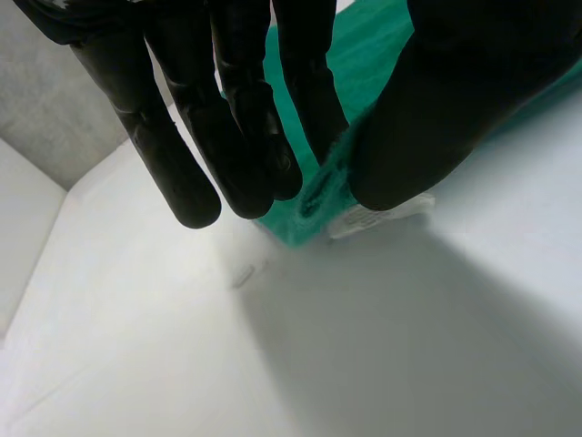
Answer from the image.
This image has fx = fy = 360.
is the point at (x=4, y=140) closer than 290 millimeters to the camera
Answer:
no
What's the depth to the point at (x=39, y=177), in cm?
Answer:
~61.8 centimeters
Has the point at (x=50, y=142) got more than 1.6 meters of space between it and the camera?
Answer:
no
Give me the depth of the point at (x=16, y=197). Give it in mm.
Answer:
~526 millimeters
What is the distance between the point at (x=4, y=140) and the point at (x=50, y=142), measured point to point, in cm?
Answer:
~6.7 centimeters
